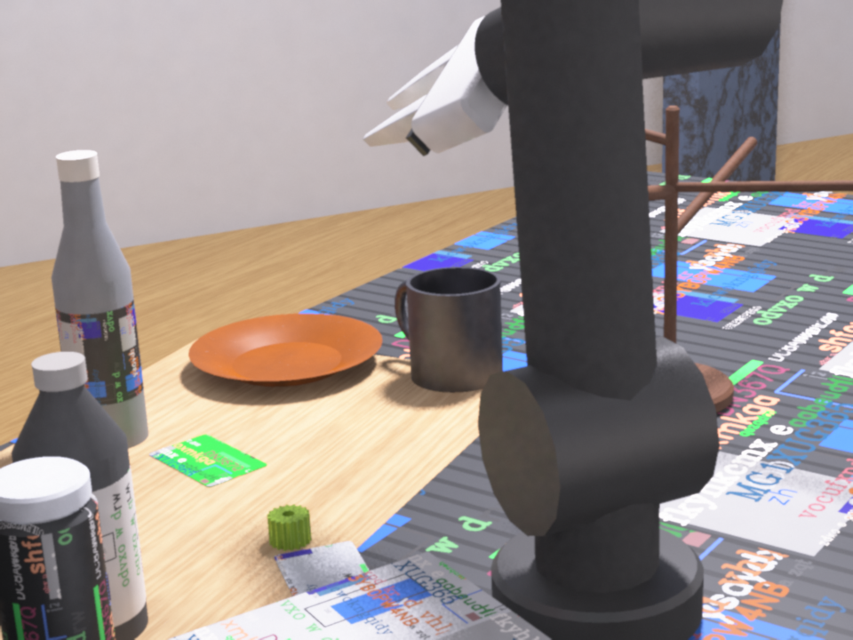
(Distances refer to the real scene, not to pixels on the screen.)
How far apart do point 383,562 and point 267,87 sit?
3.437 meters

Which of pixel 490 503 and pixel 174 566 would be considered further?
pixel 490 503

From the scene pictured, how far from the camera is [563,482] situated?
807mm

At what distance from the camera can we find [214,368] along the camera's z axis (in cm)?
129.4

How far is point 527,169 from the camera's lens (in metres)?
0.810

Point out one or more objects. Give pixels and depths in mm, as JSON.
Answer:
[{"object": "bottle", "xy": [98, 298], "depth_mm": 1125}, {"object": "card", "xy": [208, 460], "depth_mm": 1143}]

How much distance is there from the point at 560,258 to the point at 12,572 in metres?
0.337

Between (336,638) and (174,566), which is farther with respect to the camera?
(174,566)

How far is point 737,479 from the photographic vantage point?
107.3 centimetres

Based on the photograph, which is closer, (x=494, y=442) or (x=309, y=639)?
(x=309, y=639)

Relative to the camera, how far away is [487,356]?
1252 millimetres

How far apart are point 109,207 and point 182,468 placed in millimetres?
3176

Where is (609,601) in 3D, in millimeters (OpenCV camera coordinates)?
(104, 161, 852)

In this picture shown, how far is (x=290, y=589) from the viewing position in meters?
0.948

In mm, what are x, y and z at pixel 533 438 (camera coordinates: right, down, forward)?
(59, 66, 825)

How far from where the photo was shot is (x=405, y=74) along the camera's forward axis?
445.4 centimetres

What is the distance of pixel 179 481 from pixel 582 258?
0.434 meters

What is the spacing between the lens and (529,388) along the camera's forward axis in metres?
0.821
